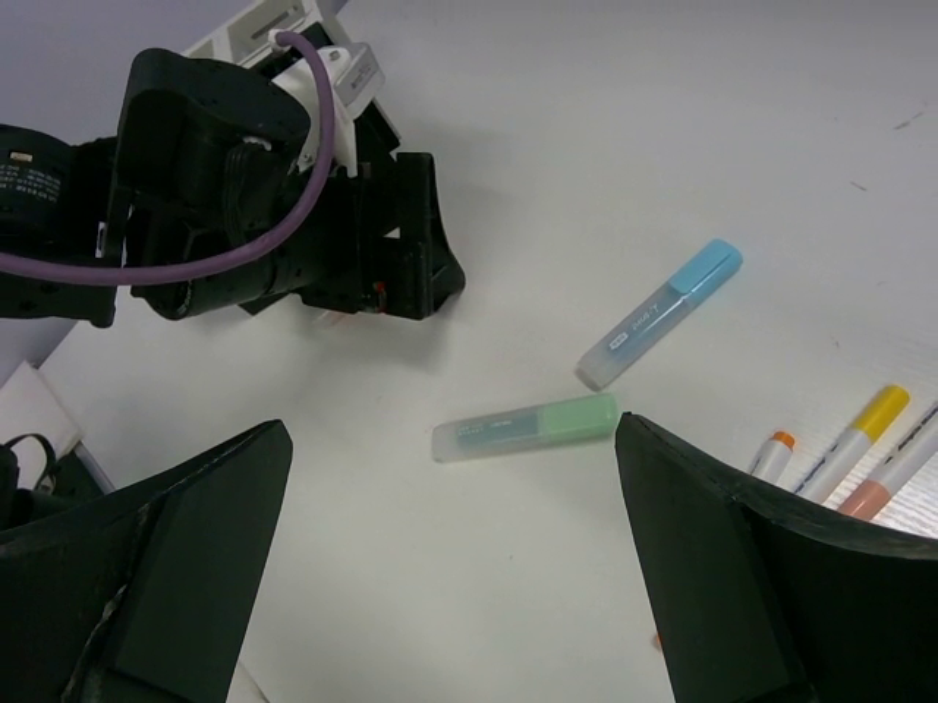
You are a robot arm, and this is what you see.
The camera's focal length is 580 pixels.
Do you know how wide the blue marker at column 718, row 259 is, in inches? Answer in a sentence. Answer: For the blue marker at column 718, row 259, the width is 0.9 inches.
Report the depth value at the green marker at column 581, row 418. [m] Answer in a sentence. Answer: Looking through the camera, the green marker at column 581, row 418 is about 0.331 metres away.
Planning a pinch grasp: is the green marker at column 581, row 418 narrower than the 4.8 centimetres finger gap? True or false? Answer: true
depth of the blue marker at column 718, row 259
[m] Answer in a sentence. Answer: Relative to the camera, the blue marker at column 718, row 259 sits at a depth of 0.339 metres.
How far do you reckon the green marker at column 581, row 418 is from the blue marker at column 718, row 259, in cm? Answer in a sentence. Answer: Going straight from the green marker at column 581, row 418 to the blue marker at column 718, row 259 covers 12.4 centimetres.
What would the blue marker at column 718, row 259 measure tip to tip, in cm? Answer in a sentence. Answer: Measured along its longest side, the blue marker at column 718, row 259 is about 11.8 centimetres.
